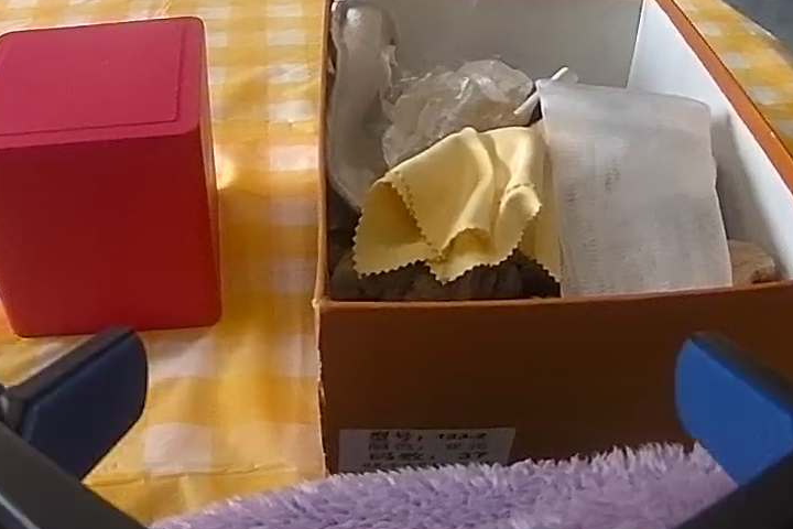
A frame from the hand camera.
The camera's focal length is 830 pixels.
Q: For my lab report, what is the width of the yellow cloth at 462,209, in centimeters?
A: 7.8 centimeters.
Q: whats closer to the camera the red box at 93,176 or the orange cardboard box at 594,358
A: The orange cardboard box.
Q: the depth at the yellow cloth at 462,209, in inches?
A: 13.5 inches.
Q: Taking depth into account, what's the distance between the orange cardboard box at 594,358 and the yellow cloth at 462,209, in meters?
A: 0.087 meters.
